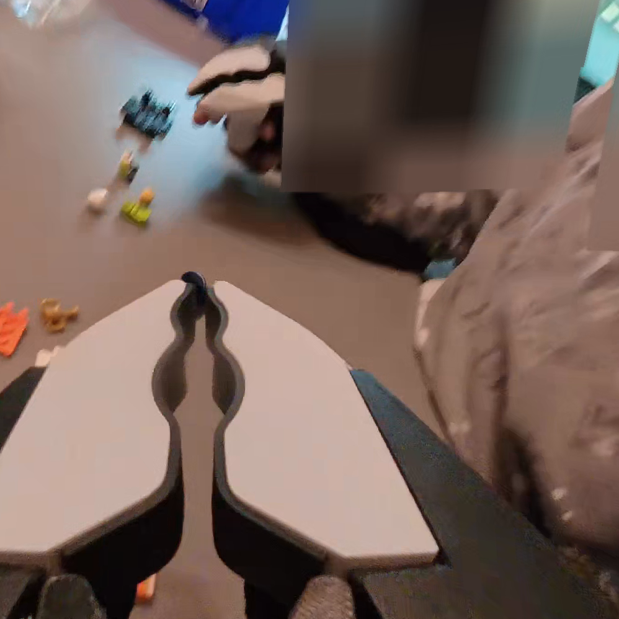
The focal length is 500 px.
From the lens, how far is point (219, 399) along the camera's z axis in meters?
0.11

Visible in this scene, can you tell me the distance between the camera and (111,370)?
0.286ft

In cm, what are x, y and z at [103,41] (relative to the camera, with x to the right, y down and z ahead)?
(-23.9, -30.6, 53.9)

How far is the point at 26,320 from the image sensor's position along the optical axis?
239 mm

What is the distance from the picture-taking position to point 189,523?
0.23 m

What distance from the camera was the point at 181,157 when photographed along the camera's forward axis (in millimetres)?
471

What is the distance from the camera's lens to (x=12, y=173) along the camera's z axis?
1.012ft

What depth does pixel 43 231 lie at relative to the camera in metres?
0.29

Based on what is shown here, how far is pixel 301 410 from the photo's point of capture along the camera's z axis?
0.09 m

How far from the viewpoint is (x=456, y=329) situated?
1.530 feet
